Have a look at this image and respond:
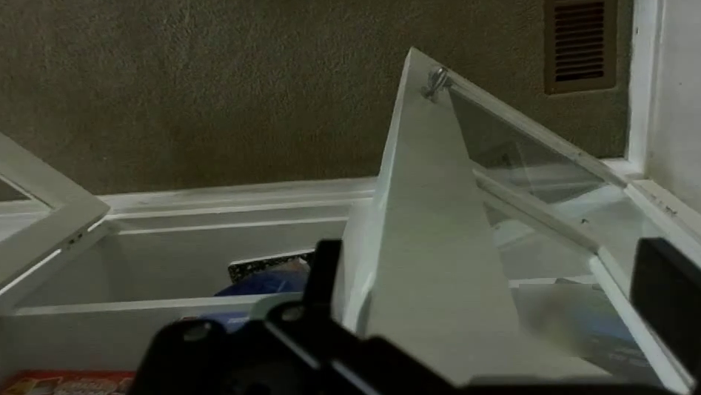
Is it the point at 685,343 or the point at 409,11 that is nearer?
the point at 685,343

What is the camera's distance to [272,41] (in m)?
1.08

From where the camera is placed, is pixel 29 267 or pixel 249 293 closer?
pixel 29 267

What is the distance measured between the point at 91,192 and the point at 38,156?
13.1cm

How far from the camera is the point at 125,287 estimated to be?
3.874ft

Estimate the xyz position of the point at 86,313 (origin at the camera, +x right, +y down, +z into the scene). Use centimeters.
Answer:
(-38.6, 17.0, 83.6)

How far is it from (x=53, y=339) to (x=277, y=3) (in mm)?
691

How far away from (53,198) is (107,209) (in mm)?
104

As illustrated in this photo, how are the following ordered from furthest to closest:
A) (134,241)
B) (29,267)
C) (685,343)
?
1. (134,241)
2. (29,267)
3. (685,343)

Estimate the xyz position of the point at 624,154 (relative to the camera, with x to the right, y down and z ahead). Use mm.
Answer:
(561, -88, 1073)

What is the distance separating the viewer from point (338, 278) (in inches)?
5.41

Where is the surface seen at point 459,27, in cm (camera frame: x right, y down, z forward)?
(21.0, -32.7, 102.8)

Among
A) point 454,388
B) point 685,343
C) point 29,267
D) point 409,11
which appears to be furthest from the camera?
point 409,11

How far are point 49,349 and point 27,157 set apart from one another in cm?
42.0

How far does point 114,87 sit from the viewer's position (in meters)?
1.15

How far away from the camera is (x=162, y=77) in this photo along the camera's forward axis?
1.13 meters

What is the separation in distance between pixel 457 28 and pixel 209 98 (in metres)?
0.52

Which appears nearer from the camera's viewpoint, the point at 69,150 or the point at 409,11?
the point at 409,11

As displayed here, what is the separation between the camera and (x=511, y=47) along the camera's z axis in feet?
3.37

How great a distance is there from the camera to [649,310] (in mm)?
146

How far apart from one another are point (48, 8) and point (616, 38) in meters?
1.11

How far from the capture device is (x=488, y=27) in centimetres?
102.1

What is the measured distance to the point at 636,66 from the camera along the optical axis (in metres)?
1.00
